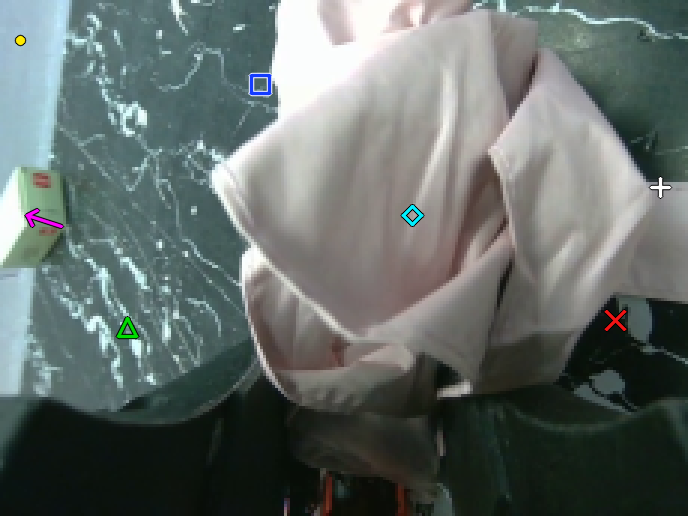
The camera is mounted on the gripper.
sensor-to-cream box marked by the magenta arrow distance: 0.417 m
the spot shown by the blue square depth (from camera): 0.231 m
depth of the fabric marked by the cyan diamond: 0.079 m
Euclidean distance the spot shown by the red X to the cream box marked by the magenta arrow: 0.459 m
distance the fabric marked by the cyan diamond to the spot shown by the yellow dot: 0.510 m
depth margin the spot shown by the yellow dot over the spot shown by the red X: 0.321 m
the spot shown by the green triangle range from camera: 0.346 m
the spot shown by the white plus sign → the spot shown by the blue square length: 0.182 m
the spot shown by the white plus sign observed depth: 0.112 m
